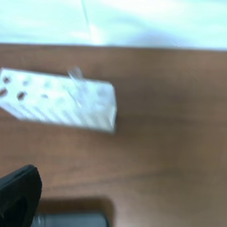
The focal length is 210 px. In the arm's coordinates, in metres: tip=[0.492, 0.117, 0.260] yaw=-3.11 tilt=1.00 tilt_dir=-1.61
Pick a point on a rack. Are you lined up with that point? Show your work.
Rack: at (55, 101)
Going straight down, the gripper lands at: (133, 194)
Gap right in the picture ≈ -0.124 m
Gap up in the picture ≈ 0.124 m
Picture right, in the arm's axes = (cos(yaw), sin(yaw)) = (cos(-3.11), sin(-3.11)) = (-1.000, -0.032)
Picture up, in the arm's axes = (-sin(yaw), cos(yaw)) = (0.032, -1.000)
Move = gap right × picture right + gap up × picture up = -0.124 × (-1.000, -0.032) + 0.124 × (0.032, -1.000) = (0.128, -0.120) m
Goal = tip + move = (0.492, 0.117) + (0.128, -0.120) = (0.620, -0.003) m
Distance to move = √(0.128² + (-0.120)²) = 0.175 m
Lined up (within 0.02 m)? 0.175 ≥ 0.02, so no
